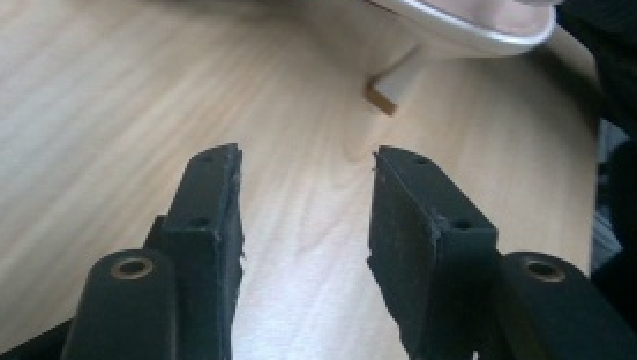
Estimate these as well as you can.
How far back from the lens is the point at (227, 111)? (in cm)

About 18.2 centimetres.

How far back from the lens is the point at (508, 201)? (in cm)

About 23.6 centimetres.

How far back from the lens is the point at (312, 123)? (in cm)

About 20.0 centimetres.

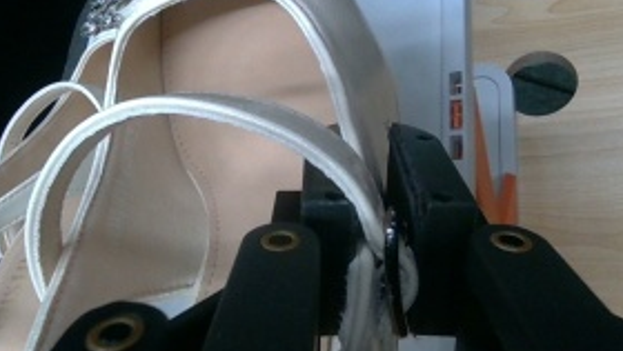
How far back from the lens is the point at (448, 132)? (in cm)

About 18.3 centimetres.

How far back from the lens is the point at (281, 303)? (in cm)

About 6.3 centimetres.

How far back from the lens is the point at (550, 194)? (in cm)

About 31.6 centimetres.

